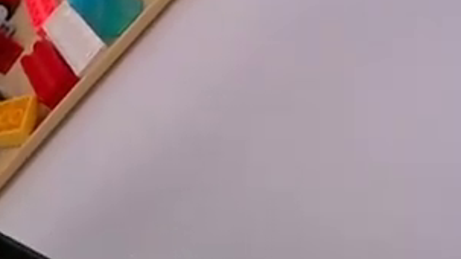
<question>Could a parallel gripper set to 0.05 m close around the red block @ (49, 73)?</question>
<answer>yep</answer>
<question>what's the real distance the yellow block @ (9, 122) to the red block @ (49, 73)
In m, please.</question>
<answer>0.050 m</answer>
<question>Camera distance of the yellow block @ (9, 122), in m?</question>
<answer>0.471 m</answer>
